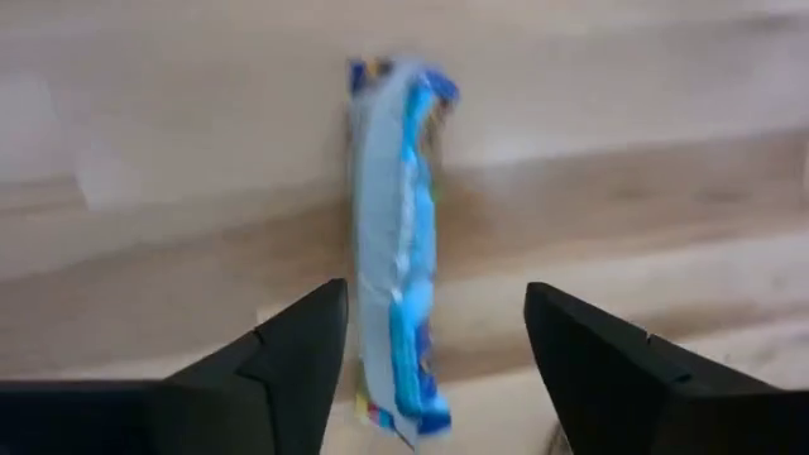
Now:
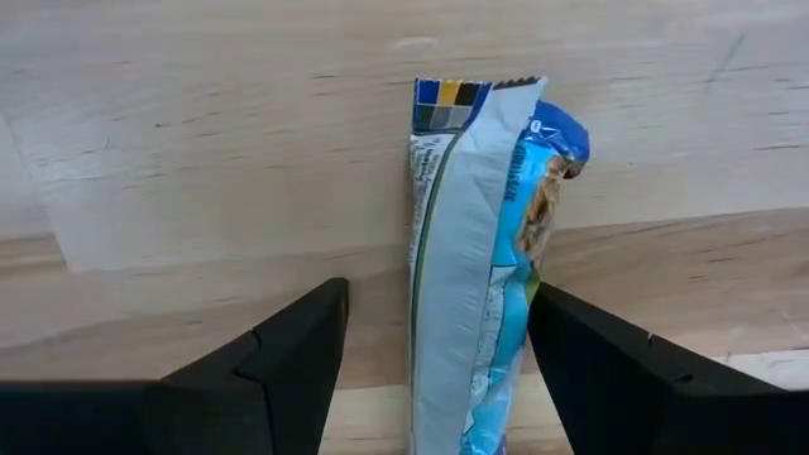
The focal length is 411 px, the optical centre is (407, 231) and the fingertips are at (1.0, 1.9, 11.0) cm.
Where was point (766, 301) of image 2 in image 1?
[606, 218]
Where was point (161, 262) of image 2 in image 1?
[163, 198]
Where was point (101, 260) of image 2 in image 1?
[115, 199]
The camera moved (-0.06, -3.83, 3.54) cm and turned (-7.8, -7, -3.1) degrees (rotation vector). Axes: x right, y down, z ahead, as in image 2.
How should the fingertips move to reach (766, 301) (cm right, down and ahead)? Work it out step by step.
Same point in image 1: (606, 218)
Lens distortion: small
Without the rotation = (606, 218) rotated by (7.8, 7, 3.1) degrees = (677, 172)
Shift in y = 172 - 301 = -129 px
Pixels from centre = 172 - 231 = -59 px
Depth = (focal length × move down - pixels from centre × move ahead) / shift = (411 × (-3.83) - (-59) × 3.54) / (-129) = (-1574.13 - (-208.86)) / (-129) = -1365.27 / (-129) = 10.6 cm
Right of the camera = (x - centre x) × depth / focal length = (766 - 407) × 10.6 / 411 = 9.3 cm
Down from the camera = (y - centre y) × depth / focal length = (301 - 231) × 10.6 / 411 = 1.8 cm
From the fingertips = (right, down, depth) - fingertips = (9.3, 1.8, 10.6) - (1.0, 1.9, 11.0) = (8.3, -0.1, -0.4) cm
Would the fingertips close on that exact spot? no
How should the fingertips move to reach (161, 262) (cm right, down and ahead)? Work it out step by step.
Same point in image 1: (163, 198)
Lens distortion: small
Without the rotation = (163, 198) rotated by (7.8, 7, 3.1) degrees = (226, 133)
Shift in y = 133 - 262 = -129 px
Pixels from centre = 133 - 231 = -98 px
Depth = (focal length × move down - pixels from centre × move ahead) / shift = (411 × (-3.83) - (-98) × 3.54) / (-129) = (-1574.13 - (-346.92)) / (-129) = -1227.21 / (-129) = 9.5 cm
Right of the camera = (x - centre x) × depth / focal length = (161 - 407) × 9.5 / 411 = -5.7 cm
Down from the camera = (y - centre y) × depth / focal length = (262 - 231) × 9.5 / 411 = 0.7 cm
From the fingertips = (right, down, depth) - fingertips = (-5.7, 0.7, 9.5) - (1.0, 1.9, 11.0) = (-6.7, -1.2, -1.5) cm
Would the fingertips close on that exact spot? no
